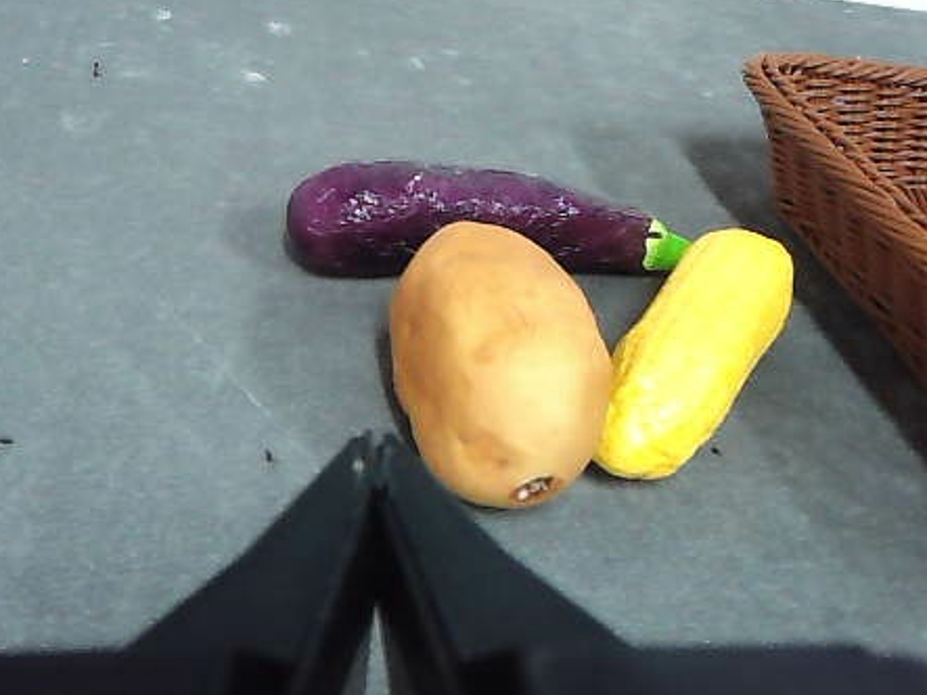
To reach the yellow corn cob starting at the purple eggplant, which would be the wrong way to move in the image, right or left?
Answer: Left
If the photo were rotated 90 degrees clockwise, which would be further left: the purple eggplant or the rounded orange-brown potato?
Answer: The rounded orange-brown potato
Measuring distance in pixels from the image's bottom edge, which of the rounded orange-brown potato or the purple eggplant is closer?
Answer: The rounded orange-brown potato
If the yellow corn cob and the rounded orange-brown potato were accidentally swapped, on which side of the yellow corn cob would the rounded orange-brown potato then be, right or left?
Answer: Right
